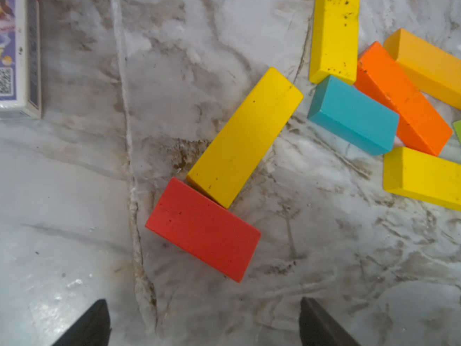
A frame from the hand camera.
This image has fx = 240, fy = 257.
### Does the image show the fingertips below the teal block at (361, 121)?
Yes.

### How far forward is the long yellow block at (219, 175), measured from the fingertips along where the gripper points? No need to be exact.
61 millimetres or so.

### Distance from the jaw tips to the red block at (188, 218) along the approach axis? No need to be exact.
43 millimetres or so.

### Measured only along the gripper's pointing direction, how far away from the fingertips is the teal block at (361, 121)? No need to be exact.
102 millimetres along the approach axis.

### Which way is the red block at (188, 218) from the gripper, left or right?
That's left.

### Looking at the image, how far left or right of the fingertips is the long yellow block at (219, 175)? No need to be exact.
6 millimetres to the right.

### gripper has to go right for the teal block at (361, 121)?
yes

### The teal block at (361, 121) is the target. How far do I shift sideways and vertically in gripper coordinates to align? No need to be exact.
It's 107 millimetres to the right and 47 millimetres up.

